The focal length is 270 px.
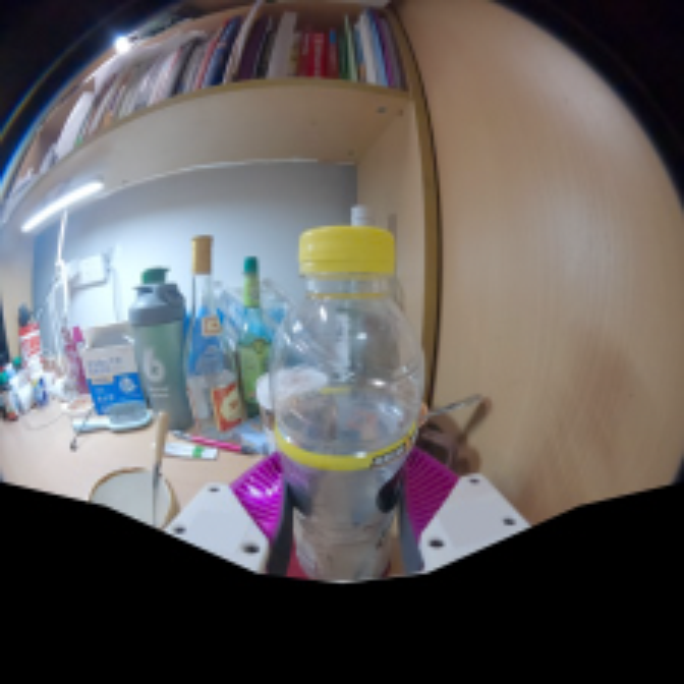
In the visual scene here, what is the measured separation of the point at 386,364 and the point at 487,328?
184mm

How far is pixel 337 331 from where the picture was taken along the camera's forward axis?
8.1 cm

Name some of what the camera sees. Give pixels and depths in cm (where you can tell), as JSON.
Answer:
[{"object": "glass", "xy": [132, 496]}, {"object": "upright bottle", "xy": [346, 383], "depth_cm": 7.9}]

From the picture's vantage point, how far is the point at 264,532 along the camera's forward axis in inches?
2.61

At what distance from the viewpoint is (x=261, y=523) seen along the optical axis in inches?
2.83

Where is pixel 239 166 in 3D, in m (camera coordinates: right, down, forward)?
(-0.257, -0.430, 0.517)

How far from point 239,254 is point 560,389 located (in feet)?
2.10

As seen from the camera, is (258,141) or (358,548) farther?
(258,141)

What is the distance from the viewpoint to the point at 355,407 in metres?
0.08

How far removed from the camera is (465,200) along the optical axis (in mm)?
220

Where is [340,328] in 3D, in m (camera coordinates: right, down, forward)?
(-0.001, -0.004, 0.081)

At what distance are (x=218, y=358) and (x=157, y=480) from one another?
200mm

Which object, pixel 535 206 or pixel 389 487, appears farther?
pixel 535 206

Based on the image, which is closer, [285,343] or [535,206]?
[285,343]

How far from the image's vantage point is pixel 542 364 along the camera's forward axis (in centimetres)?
15.8

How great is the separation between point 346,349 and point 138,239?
28.45 inches

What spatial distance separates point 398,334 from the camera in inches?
3.39

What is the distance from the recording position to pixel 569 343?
0.13 meters
